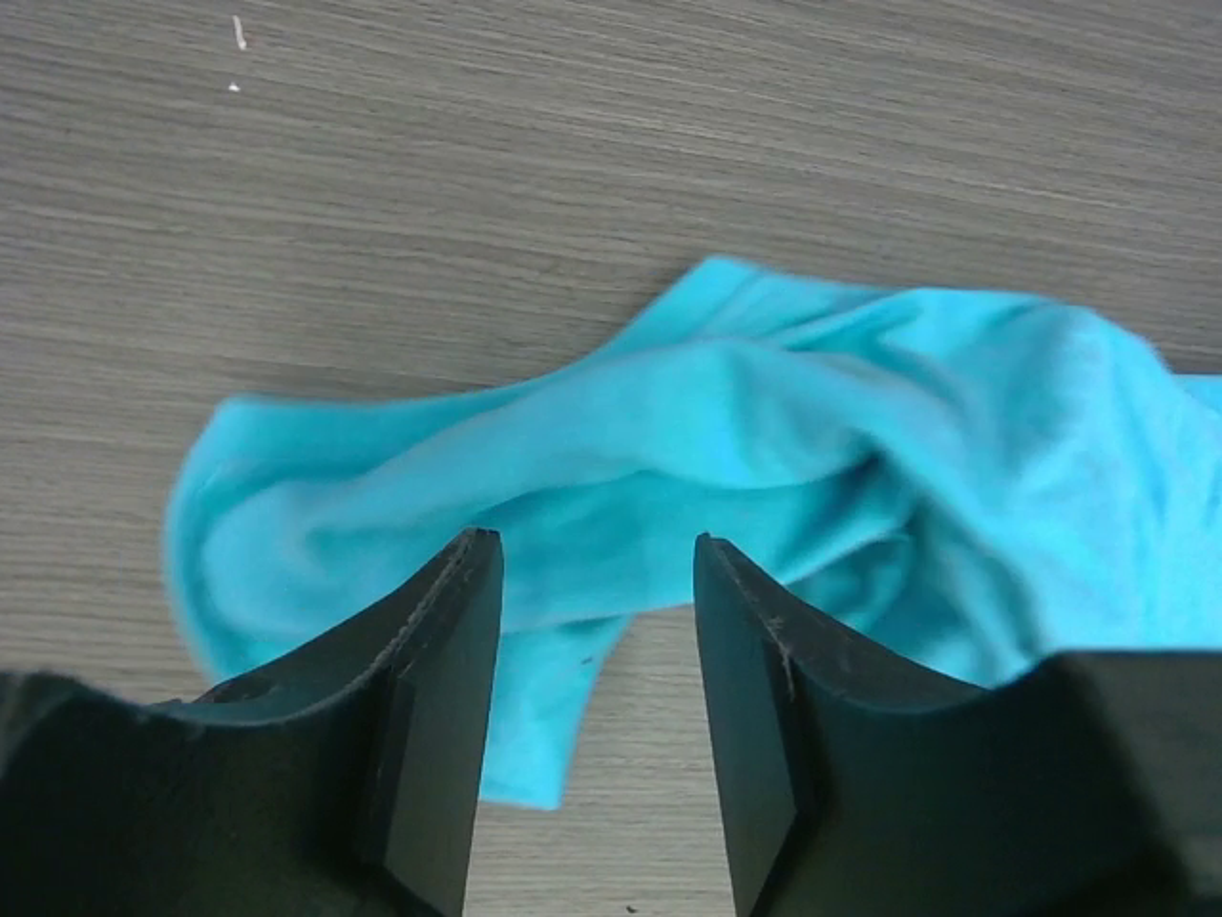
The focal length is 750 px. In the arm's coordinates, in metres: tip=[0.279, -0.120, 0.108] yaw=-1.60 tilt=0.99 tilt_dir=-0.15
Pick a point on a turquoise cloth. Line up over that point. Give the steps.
Turquoise cloth: pixel (978, 472)
Going straight down, the gripper lands at: (552, 550)
Error right in the image ≈ 0.124 m
Error up in the image ≈ 0.022 m
Image right, in the arm's axes = (cos(yaw), sin(yaw)) = (cos(-1.60), sin(-1.60)) = (-0.029, -1.000)
Image up, in the arm's axes = (-sin(yaw), cos(yaw)) = (1.000, -0.029)
Move = error right × image right + error up × image up = 0.124 × (-0.029, -1.000) + 0.022 × (1.000, -0.029) = (0.018, -0.125) m
Target = tip + move = (0.279, -0.120) + (0.018, -0.125) = (0.297, -0.245) m
Length of the move = √(0.018² + (-0.125)²) = 0.126 m
Lined up already (within 0.02 m)? 0.126 ≥ 0.02, so no
